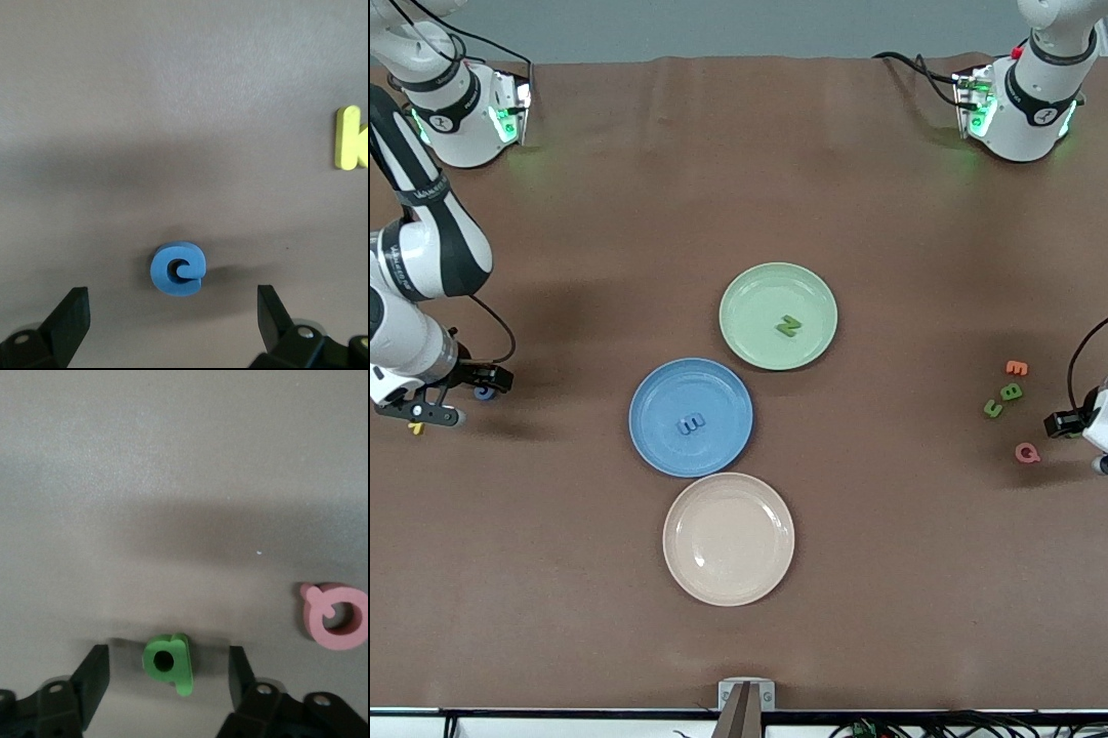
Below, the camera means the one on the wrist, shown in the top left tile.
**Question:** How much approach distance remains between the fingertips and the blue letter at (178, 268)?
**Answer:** Looks like 0.2 in.

